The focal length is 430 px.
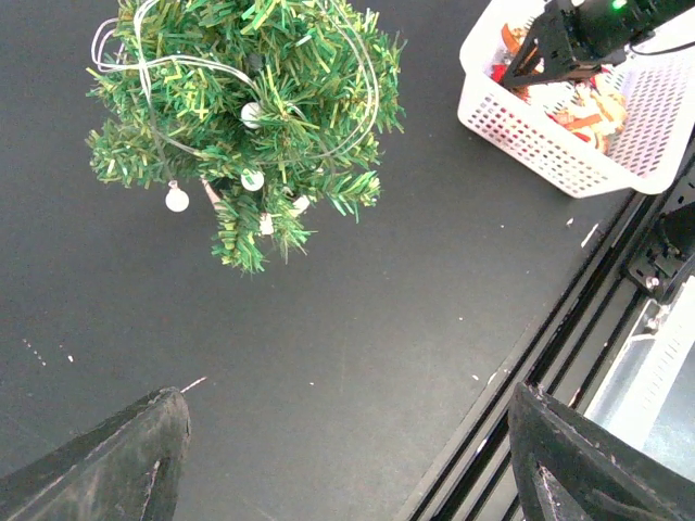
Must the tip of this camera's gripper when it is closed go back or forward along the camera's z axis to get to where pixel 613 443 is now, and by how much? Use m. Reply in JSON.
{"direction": "back", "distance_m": 0.030}

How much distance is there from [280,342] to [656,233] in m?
0.486

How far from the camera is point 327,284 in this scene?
443mm

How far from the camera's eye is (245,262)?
0.936 feet

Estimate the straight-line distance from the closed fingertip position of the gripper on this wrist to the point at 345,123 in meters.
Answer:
0.187

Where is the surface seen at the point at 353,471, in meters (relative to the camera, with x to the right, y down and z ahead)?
(0.004, 0.192, 0.392)

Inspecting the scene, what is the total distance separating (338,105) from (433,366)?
0.291 m

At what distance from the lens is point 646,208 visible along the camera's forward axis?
561 mm

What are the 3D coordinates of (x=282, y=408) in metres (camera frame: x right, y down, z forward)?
(-0.062, 0.135, 0.397)

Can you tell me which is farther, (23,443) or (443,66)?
(443,66)

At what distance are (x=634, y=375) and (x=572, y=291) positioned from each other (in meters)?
0.114

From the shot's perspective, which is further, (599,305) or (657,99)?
(657,99)

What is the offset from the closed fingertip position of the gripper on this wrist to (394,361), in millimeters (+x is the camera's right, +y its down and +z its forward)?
(45, 66, 336)

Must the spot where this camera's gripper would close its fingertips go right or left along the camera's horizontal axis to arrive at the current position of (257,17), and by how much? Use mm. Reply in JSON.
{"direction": "left", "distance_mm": 42}

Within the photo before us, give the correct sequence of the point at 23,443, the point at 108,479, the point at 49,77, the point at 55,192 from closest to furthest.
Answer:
the point at 108,479
the point at 23,443
the point at 55,192
the point at 49,77

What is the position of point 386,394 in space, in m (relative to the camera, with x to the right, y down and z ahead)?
(0.036, 0.129, 0.420)

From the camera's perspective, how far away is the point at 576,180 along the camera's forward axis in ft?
1.644

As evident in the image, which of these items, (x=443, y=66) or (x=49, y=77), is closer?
(x=49, y=77)

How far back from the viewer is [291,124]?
226mm

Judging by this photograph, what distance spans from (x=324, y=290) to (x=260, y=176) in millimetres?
166

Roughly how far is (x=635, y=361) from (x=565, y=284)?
117 mm

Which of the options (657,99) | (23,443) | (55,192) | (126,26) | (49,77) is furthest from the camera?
(657,99)

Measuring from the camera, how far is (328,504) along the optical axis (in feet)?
1.245

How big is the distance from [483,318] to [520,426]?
394mm

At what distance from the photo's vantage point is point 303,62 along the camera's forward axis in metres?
0.233

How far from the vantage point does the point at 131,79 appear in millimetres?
229

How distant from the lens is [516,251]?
502mm
